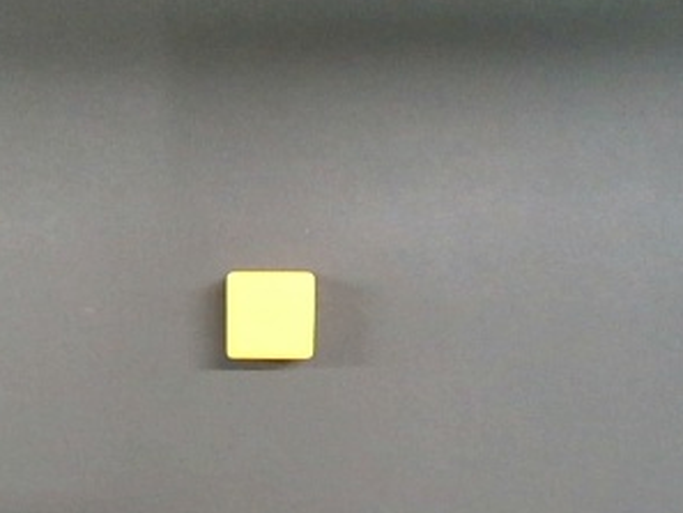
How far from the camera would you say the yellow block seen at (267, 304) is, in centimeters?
The yellow block seen at (267, 304) sits about 51 centimeters away.
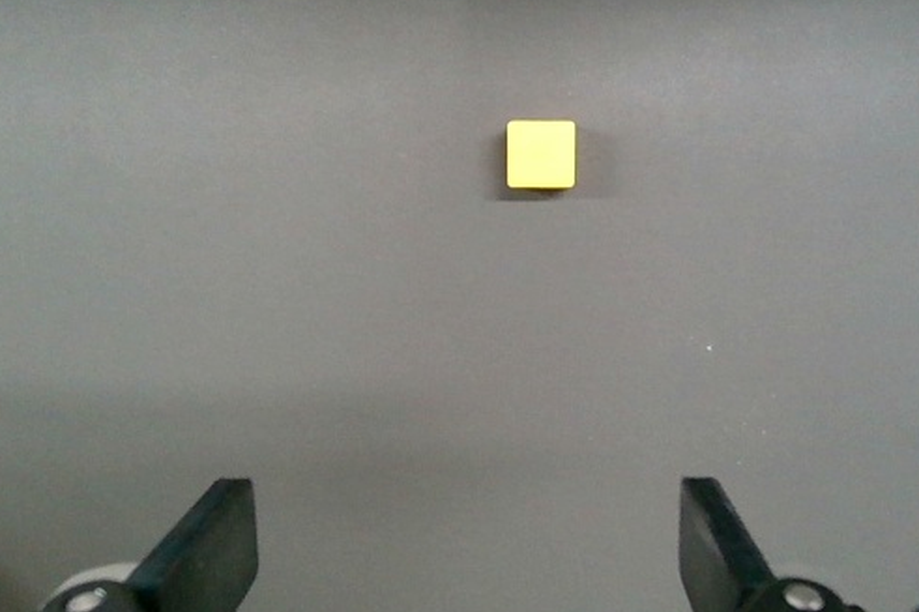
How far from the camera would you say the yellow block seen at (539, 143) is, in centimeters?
The yellow block seen at (539, 143) sits about 54 centimeters away.
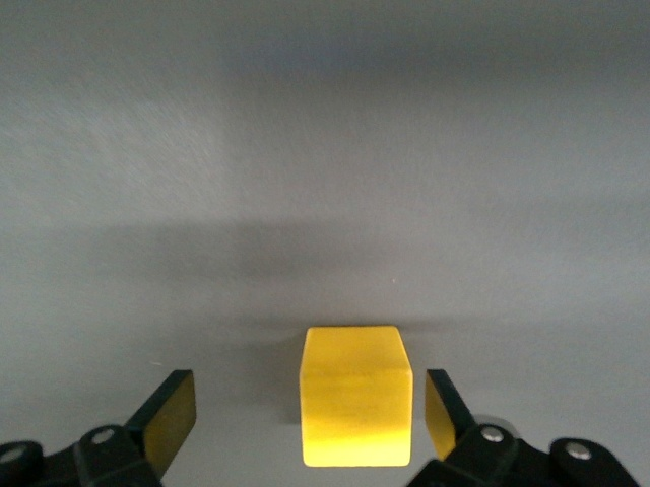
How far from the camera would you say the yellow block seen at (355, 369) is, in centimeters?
The yellow block seen at (355, 369) sits about 17 centimeters away.
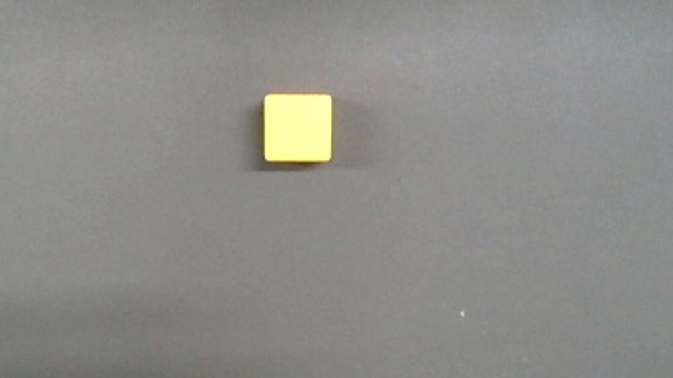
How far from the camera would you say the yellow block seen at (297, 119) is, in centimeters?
The yellow block seen at (297, 119) sits about 51 centimeters away.
